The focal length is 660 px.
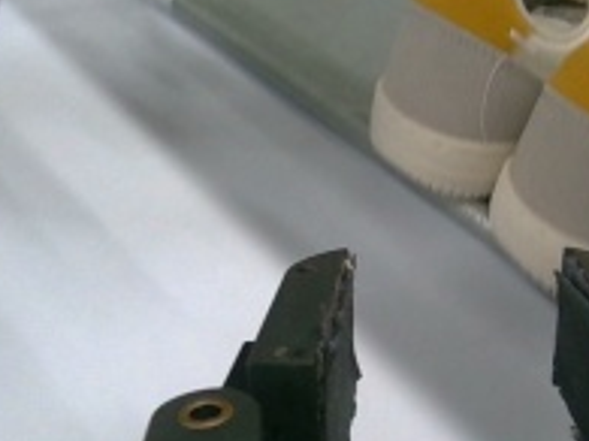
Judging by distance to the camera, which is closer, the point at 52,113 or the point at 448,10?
the point at 448,10

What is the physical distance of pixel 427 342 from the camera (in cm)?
19.2

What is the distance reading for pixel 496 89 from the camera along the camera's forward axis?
19.3 cm

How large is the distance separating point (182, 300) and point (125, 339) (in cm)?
2.0

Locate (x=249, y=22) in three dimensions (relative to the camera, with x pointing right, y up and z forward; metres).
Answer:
(-0.020, 0.096, 0.335)

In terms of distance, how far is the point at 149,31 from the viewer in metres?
0.335

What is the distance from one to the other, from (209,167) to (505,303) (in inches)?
4.78

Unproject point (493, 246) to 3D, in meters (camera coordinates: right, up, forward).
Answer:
(0.069, -0.009, 0.219)

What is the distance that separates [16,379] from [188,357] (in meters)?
0.046

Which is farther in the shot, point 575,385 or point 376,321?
point 376,321

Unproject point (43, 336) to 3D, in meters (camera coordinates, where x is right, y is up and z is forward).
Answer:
(-0.071, -0.034, 0.201)

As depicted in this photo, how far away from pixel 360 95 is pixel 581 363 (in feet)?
0.699

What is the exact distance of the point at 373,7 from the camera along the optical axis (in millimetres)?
347

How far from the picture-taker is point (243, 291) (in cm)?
21.1

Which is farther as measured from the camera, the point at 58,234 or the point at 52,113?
the point at 52,113

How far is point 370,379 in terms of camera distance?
184mm

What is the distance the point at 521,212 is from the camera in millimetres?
185

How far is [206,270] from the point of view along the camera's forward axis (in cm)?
21.8

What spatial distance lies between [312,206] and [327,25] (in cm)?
13.2

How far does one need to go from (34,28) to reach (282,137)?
14.4 cm

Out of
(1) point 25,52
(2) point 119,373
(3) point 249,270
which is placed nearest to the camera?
(2) point 119,373

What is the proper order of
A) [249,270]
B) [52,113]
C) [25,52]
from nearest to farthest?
[249,270]
[52,113]
[25,52]

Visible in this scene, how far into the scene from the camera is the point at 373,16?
340 mm
